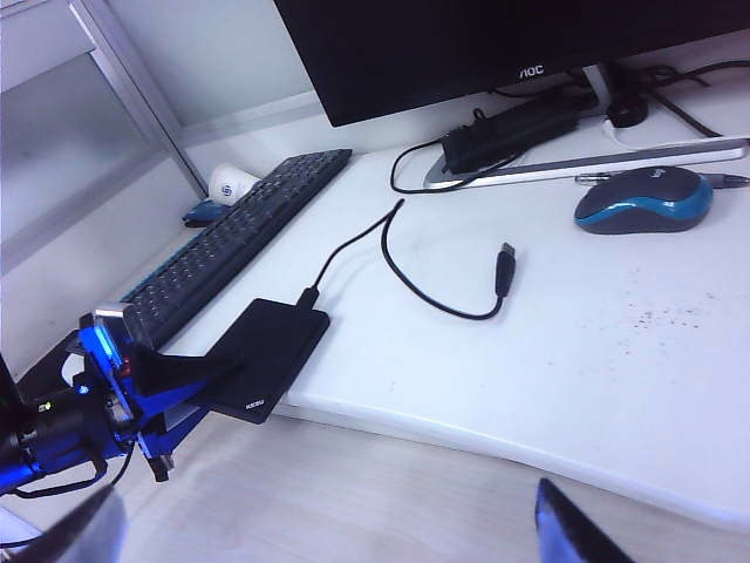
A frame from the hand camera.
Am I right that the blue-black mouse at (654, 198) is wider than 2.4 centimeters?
yes
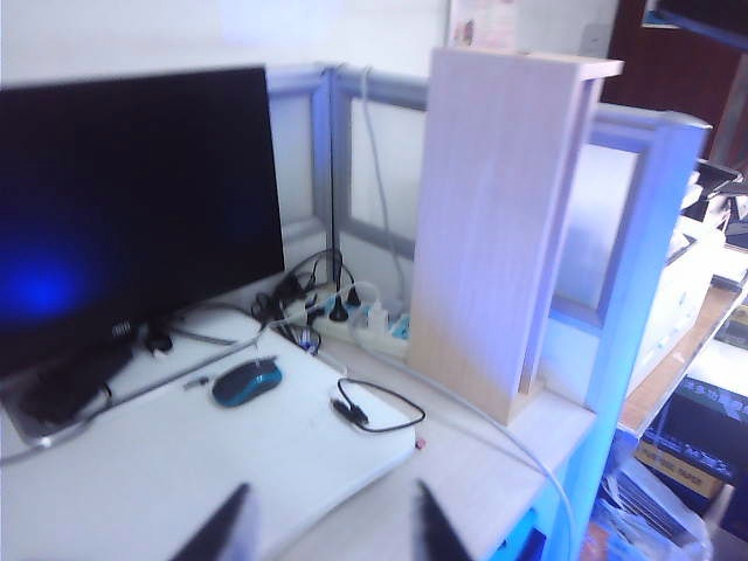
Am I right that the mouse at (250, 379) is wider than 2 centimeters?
yes
